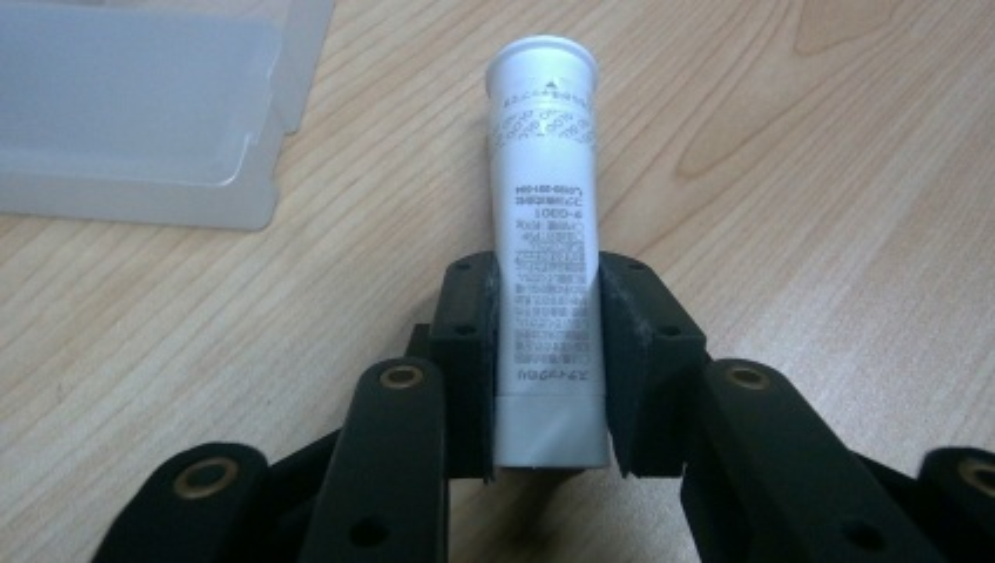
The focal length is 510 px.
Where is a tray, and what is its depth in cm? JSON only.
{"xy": [141, 111], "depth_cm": 10.5}
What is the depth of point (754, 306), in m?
0.117
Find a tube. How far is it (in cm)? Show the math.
Pixel: (545, 235)
Edges: (545, 36), (550, 465)
Size in the image = √((550 − 545)² + (465 − 36)²) = 429 px
Actual size ≈ 7.9 cm
Depth = focal length × actual size ÷ size in the image = 510 × 7.9 ÷ 429 = 9.4 cm
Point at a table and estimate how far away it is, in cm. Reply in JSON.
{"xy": [822, 177], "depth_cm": 13.0}
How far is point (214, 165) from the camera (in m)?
0.103
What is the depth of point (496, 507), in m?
0.100
